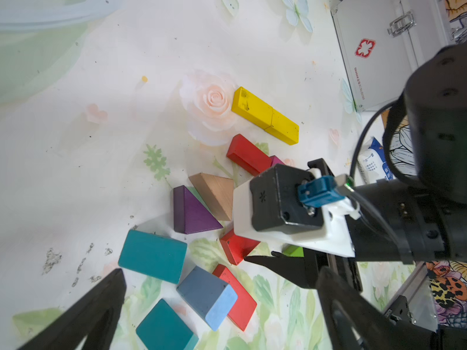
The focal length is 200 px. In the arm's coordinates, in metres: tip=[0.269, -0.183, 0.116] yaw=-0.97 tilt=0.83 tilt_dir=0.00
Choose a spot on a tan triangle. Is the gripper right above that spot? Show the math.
Tan triangle: pixel (215, 187)
Going straight down, the gripper lands at: (174, 251)
Error right in the picture: about 0.044 m
Error up in the picture: about 0.051 m
Picture right, in the arm's axes = (cos(yaw), sin(yaw)) = (cos(-0.97), sin(-0.97)) = (0.565, -0.825)
Picture up, in the arm's axes = (-sin(yaw), cos(yaw)) = (0.825, 0.565)
Move = error right * picture right + error up * picture up = 0.044 * (0.565, -0.825) + 0.051 * (0.825, 0.565) = (0.067, -0.007) m
Goal = tip + move = (0.269, -0.183) + (0.067, -0.007) = (0.336, -0.190) m
Length of the move = sqrt(0.067^2 + (-0.007)^2) = 0.067 m
Lined up (within 0.02 m)? 0.067 >= 0.02, so no
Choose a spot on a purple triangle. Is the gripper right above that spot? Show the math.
Purple triangle: pixel (193, 219)
Going straight down, the gripper lands at: (174, 251)
Error right in the picture: about 0.020 m
Error up in the picture: about 0.022 m
Picture right, in the arm's axes = (cos(yaw), sin(yaw)) = (cos(-0.97), sin(-0.97)) = (0.565, -0.825)
Picture up, in the arm's axes = (-sin(yaw), cos(yaw)) = (0.825, 0.565)
Move = error right * picture right + error up * picture up = 0.020 * (0.565, -0.825) + 0.022 * (0.825, 0.565) = (0.029, -0.004) m
Goal = tip + move = (0.269, -0.183) + (0.029, -0.004) = (0.298, -0.187) m
Length of the move = sqrt(0.029^2 + (-0.004)^2) = 0.029 m
Lined up (within 0.02 m)? 0.029 >= 0.02, so no
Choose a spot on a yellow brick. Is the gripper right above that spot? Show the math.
Yellow brick: pixel (250, 107)
Going straight down, the gripper lands at: (174, 251)
Error right in the picture: about 0.105 m
Error up in the picture: about 0.157 m
Picture right, in the arm's axes = (cos(yaw), sin(yaw)) = (cos(-0.97), sin(-0.97)) = (0.565, -0.825)
Picture up, in the arm's axes = (-sin(yaw), cos(yaw)) = (0.825, 0.565)
Move = error right * picture right + error up * picture up = 0.105 * (0.565, -0.825) + 0.157 * (0.825, 0.565) = (0.189, 0.002) m
Goal = tip + move = (0.269, -0.183) + (0.189, 0.002) = (0.458, -0.181) m
Length of the move = sqrt(0.189^2 + 0.002^2) = 0.189 m
Lined up (within 0.02 m)? 0.189 >= 0.02, so no
